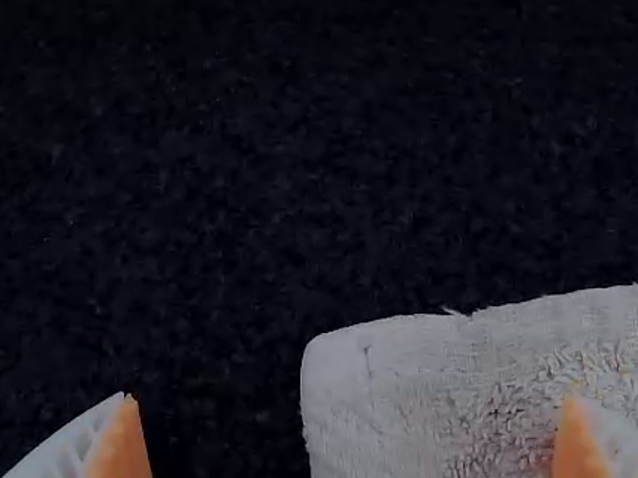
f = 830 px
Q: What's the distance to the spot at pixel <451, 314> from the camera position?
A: 4.5in.
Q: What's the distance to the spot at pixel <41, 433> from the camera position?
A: 4.3in.
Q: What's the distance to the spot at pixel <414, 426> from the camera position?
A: 4.3in.
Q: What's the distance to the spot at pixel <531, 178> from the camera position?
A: 4.7in.
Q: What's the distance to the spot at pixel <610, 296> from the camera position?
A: 4.5in.
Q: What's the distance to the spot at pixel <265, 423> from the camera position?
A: 4.3in.
